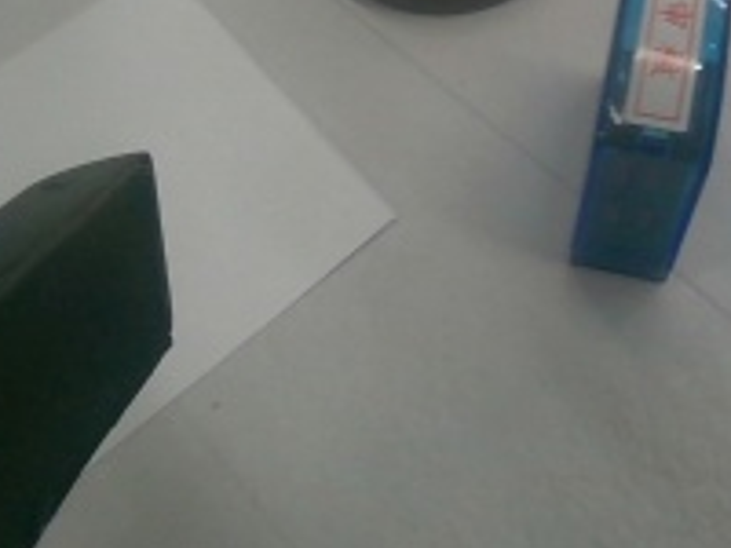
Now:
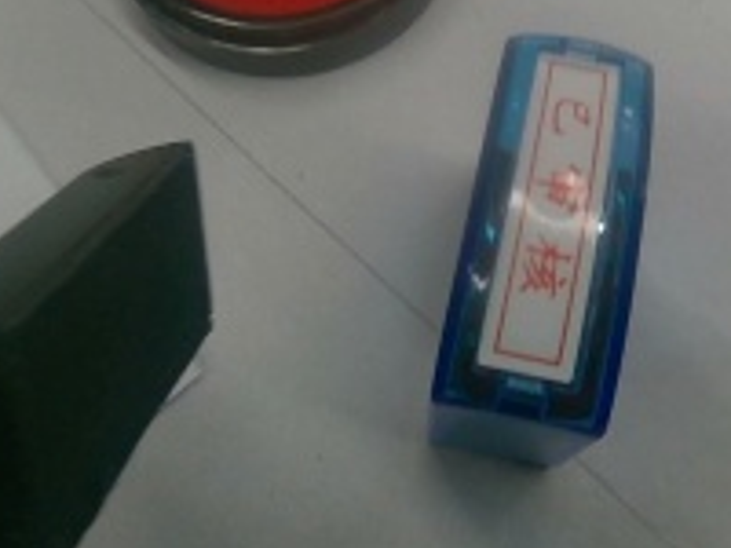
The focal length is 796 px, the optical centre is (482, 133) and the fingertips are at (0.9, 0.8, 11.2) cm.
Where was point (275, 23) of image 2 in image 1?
out of view
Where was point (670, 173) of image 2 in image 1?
out of view
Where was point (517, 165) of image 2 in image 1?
[643, 12]
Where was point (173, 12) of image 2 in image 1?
out of view
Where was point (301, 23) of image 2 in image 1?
out of view
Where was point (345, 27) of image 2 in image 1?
out of view
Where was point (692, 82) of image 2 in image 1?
out of view
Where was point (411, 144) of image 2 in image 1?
[548, 60]
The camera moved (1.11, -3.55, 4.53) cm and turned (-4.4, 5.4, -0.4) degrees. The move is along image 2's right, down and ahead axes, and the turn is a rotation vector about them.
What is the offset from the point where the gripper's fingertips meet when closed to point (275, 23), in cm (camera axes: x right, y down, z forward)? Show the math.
In image 1: out of view, so can't triangulate
Estimated depth: about 14.8 cm
Right of the camera = (x - centre x) * depth / focal length = (275 - 482) * 14.8 / 796 = -3.8 cm
Down from the camera = (y - centre y) * depth / focal length = (23 - 133) * 14.8 / 796 = -2.0 cm
Offset = (right, down, depth) - fingertips = (-3.8, -2.0, 14.8) - (0.9, 0.8, 11.2) = (-4.7, -2.8, 3.6) cm
Between the fingers? no
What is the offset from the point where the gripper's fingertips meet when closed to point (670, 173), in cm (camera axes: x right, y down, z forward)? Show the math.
In image 1: out of view, so can't triangulate
Estimated depth: about 15.1 cm
Right of the camera = (x - centre x) * depth / focal length = (670 - 482) * 15.1 / 796 = 3.6 cm
Down from the camera = (y - centre y) * depth / focal length = (173 - 133) * 15.1 / 796 = 0.8 cm
Offset = (right, down, depth) - fingertips = (3.6, 0.8, 15.1) - (0.9, 0.8, 11.2) = (2.7, 0.0, 3.9) cm
Between the fingers? no
